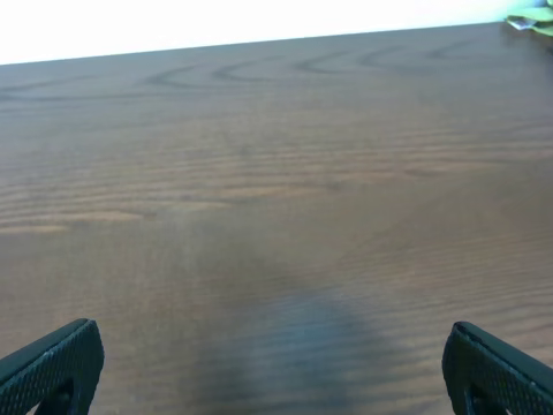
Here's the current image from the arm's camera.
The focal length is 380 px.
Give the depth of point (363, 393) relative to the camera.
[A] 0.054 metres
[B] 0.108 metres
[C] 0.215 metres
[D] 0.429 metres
C
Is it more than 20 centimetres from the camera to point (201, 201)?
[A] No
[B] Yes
B
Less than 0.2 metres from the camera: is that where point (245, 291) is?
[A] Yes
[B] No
B
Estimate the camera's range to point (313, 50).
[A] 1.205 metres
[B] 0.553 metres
B
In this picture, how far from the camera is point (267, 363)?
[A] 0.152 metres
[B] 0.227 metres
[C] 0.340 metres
B
